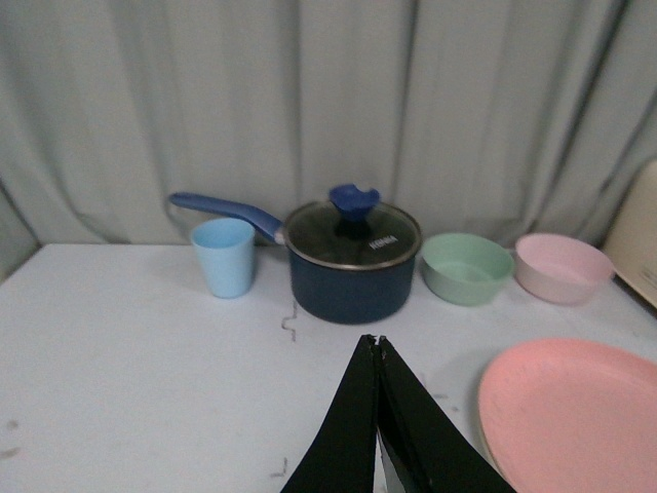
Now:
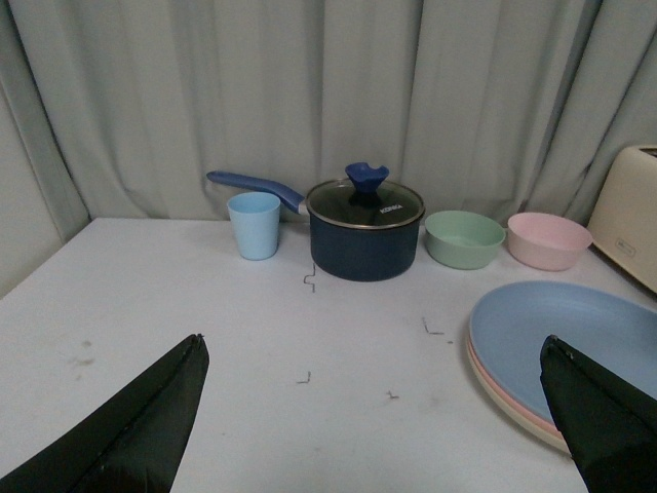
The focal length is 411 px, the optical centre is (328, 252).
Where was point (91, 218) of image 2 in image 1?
[40, 244]
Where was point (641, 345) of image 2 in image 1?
out of view
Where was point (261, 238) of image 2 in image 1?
[232, 275]
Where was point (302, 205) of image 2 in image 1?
[279, 234]
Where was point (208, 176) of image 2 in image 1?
[171, 198]
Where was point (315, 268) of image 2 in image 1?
[296, 307]
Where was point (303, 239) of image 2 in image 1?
[283, 269]
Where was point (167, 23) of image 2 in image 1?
[107, 20]
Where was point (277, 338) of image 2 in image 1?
[248, 408]
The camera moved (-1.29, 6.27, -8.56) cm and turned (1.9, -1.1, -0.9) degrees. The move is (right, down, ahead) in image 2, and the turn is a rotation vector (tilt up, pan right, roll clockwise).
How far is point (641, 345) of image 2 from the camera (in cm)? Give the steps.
Match in image 1: out of view, so can't triangulate
Depth ~ 44.4 cm
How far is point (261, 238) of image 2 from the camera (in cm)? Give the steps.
Match in image 1: (232, 275)
Lens distortion: small
With the camera's turn undone = (232, 275) rotated by (-1.9, 1.1, 0.9) degrees = (240, 287)
Parallax in y = 287 - 238 = 49 px
Pixels from centre = 287 - 252 = 35 px
Depth = (focal length * move down - pixels from centre * move ahead) / parallax = (411 * 6.27 - 35 * (-8.56)) / 49 = (2576.97 - (-299.6)) / 49 = 2876.57 / 49 = 58.7 cm
